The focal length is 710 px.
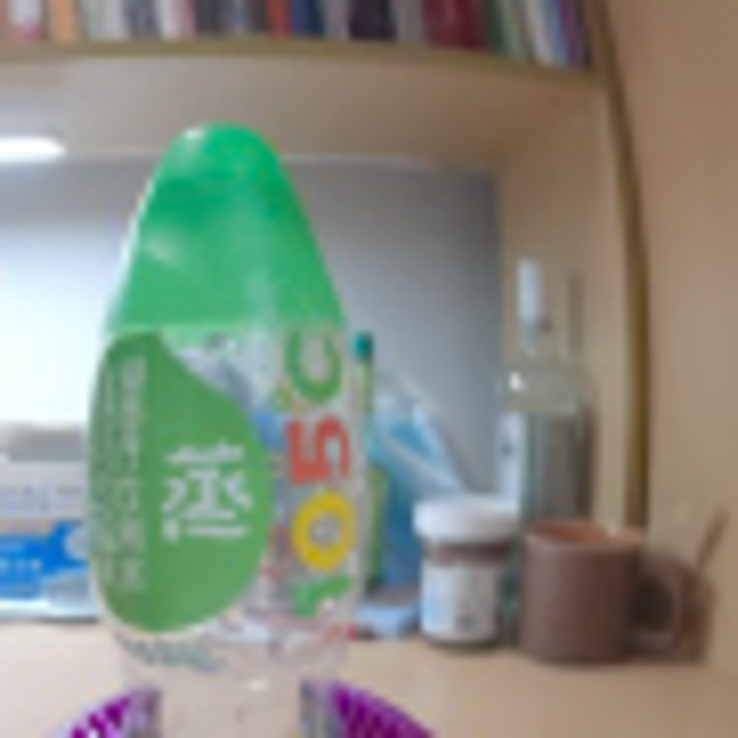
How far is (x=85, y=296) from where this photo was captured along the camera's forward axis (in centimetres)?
77.7

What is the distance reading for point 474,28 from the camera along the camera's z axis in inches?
23.95

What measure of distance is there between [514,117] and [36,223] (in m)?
0.55

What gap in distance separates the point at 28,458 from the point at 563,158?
570 mm

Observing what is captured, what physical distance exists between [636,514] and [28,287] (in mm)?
691

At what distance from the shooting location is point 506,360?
2.740 ft

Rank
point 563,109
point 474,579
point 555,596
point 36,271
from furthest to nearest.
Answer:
point 36,271 → point 563,109 → point 474,579 → point 555,596

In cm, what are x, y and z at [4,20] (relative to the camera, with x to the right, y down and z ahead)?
(-28.7, -30.0, 48.4)

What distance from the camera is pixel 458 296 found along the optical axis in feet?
2.75

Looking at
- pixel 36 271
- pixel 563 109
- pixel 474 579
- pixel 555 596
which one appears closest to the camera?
pixel 555 596

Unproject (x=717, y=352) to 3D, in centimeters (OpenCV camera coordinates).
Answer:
(25.9, -1.5, 47.6)

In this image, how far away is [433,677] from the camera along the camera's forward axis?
17.79 inches

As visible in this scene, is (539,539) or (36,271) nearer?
(539,539)

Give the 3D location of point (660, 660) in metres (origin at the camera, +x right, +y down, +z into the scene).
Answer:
(0.228, 0.208, 0.466)

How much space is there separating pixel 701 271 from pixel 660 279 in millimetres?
54

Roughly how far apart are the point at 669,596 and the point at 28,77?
0.64 meters

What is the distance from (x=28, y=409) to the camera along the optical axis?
0.76 m

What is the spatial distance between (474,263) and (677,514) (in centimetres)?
41.8

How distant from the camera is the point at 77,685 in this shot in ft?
1.25

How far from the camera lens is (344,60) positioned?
1.690 ft

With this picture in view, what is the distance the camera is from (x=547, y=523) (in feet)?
1.86

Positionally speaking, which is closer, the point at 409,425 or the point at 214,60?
the point at 214,60

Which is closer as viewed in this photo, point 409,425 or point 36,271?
point 409,425
